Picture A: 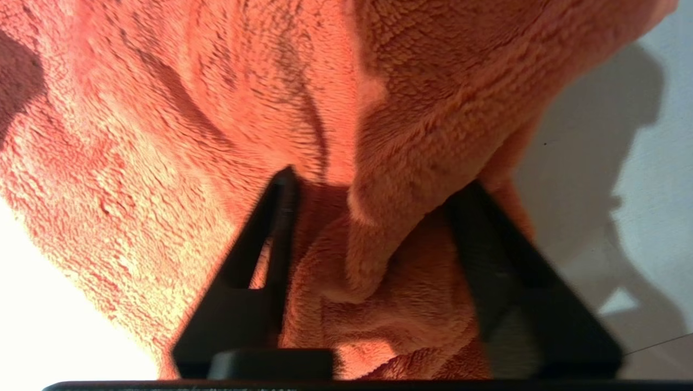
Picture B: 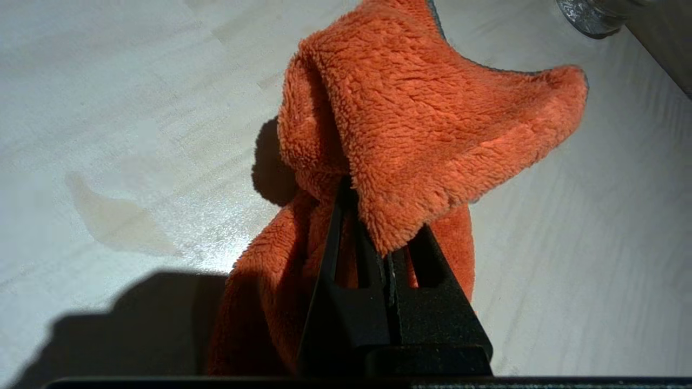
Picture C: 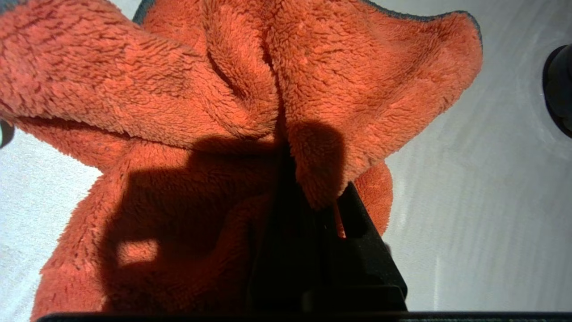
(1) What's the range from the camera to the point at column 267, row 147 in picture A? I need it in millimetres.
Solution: I'd estimate 129 millimeters.
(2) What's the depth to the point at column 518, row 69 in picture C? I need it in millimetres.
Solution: The point at column 518, row 69 in picture C sits about 190 millimeters away.
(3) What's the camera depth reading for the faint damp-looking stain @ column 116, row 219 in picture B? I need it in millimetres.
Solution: 143 millimeters or so.
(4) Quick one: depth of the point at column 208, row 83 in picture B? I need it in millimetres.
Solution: 178 millimeters from the camera.
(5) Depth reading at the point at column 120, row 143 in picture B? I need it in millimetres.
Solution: 153 millimeters.
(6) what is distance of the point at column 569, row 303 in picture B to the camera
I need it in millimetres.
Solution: Roughly 218 millimeters.
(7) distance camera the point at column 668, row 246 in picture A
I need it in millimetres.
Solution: Looks like 154 millimeters.
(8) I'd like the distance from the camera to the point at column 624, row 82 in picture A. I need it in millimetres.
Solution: The depth is 126 millimeters.
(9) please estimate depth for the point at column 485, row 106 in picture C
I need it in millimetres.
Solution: Close to 189 millimeters.
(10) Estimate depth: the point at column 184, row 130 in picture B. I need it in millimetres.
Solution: Its depth is about 165 millimeters.
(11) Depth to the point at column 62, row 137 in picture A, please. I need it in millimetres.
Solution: Somewhere near 141 millimeters.
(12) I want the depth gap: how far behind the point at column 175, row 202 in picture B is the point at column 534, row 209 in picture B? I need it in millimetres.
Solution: The point at column 534, row 209 in picture B is farther by 80 millimeters.
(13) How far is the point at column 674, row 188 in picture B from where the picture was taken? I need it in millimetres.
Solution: About 299 millimeters from the camera.
